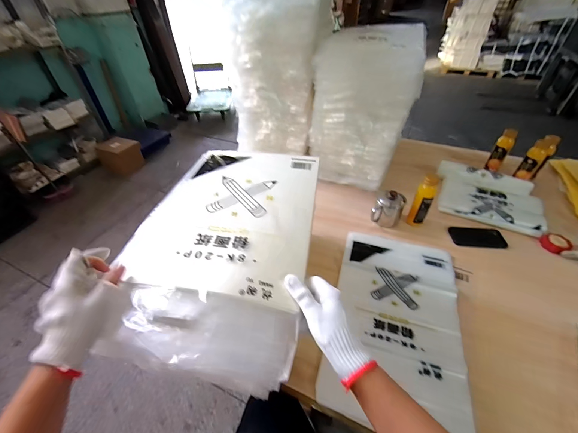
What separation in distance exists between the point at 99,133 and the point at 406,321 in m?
2.75

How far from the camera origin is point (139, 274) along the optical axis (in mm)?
368

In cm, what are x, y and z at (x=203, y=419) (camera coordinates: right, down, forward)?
(-36.4, 86.5, 110.3)

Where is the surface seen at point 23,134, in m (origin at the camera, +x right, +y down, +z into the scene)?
(-1.904, -0.586, 1.855)

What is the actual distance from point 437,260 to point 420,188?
0.681ft

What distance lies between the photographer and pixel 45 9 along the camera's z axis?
1.85 m

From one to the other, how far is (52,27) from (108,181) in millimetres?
1167

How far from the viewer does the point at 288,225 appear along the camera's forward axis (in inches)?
17.19

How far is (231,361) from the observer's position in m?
0.30

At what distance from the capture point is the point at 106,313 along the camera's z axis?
32.5 cm

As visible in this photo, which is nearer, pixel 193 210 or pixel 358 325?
pixel 193 210

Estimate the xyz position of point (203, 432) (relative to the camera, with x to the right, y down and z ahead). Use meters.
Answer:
(-0.354, 0.897, 1.073)

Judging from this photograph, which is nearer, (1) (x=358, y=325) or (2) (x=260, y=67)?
(1) (x=358, y=325)

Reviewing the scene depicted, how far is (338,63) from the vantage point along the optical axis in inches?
27.50

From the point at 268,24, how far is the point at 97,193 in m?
2.03

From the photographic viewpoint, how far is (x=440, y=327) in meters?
0.58

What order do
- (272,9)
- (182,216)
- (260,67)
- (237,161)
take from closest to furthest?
1. (182,216)
2. (237,161)
3. (272,9)
4. (260,67)

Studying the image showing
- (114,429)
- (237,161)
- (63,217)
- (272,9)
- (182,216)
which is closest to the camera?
(182,216)

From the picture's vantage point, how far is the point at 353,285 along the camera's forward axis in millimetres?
673

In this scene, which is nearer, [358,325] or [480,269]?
[358,325]

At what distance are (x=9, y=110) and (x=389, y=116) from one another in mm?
2473

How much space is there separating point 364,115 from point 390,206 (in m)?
0.28

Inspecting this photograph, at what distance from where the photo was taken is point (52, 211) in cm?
197.4
